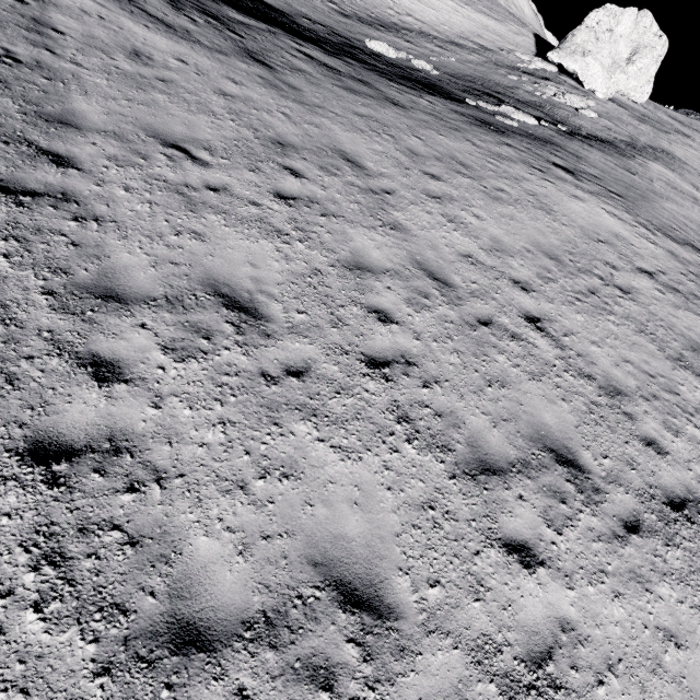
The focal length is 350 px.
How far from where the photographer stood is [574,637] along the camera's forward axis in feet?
14.4

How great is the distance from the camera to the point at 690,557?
5660 mm

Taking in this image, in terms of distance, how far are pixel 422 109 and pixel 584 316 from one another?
10104 millimetres

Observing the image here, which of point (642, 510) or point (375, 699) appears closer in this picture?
point (375, 699)

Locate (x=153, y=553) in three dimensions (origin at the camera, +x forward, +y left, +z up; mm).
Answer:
(3432, 1925, -2000)

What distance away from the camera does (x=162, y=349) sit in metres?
4.59

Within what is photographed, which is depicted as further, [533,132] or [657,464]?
[533,132]

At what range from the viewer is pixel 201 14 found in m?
12.1

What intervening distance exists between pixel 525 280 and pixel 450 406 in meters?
4.59

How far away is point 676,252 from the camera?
12.5 m

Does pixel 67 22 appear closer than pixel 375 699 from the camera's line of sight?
No

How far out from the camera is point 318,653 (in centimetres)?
346

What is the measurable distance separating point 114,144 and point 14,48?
3.30m

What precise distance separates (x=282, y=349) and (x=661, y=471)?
7.21m

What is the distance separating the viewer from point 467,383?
607 centimetres

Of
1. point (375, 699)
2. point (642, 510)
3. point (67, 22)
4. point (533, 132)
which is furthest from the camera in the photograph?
point (533, 132)

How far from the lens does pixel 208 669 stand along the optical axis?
3.13m

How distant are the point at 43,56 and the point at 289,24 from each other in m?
13.9

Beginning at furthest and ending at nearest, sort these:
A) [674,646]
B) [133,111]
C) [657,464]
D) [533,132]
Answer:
[533,132] → [133,111] → [657,464] → [674,646]

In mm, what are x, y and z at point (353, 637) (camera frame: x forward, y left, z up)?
(3621, -40, -2970)

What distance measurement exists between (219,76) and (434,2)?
42.2 m

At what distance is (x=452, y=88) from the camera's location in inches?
738

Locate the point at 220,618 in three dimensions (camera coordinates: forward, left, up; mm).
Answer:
(3346, 1239, -2567)
